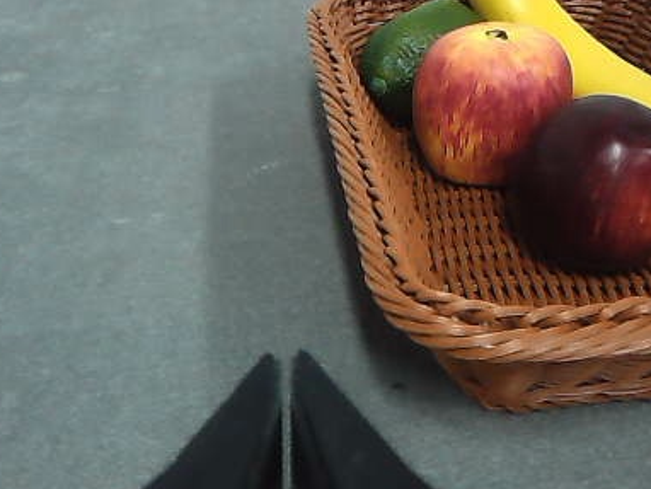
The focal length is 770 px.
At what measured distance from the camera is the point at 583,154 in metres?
0.28

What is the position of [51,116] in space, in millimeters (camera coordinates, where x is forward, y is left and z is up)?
(458, 165, 77)

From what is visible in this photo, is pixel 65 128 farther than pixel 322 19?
Yes

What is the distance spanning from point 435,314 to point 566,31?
222mm

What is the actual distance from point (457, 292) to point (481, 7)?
0.592 feet

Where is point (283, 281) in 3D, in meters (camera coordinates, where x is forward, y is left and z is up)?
(0.326, 0.018, -0.016)

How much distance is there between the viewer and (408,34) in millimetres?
387

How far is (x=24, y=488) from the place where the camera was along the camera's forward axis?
247 millimetres

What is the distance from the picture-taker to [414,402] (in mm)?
272

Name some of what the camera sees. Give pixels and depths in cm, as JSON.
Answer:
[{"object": "lime", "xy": [414, 50], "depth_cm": 38.0}, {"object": "wicker basket", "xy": [547, 326], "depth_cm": 21.7}, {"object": "red-yellow apple", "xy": [491, 101], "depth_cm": 32.1}, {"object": "banana", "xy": [581, 53], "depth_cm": 37.0}]

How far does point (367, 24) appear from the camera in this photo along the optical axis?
17.03 inches

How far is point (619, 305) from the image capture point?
218mm

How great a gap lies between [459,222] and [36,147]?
24.1cm

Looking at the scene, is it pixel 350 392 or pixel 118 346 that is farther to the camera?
pixel 118 346

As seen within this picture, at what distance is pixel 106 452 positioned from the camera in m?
0.26

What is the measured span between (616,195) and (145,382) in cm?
18.0

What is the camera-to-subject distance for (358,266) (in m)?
0.33

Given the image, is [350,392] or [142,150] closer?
[350,392]
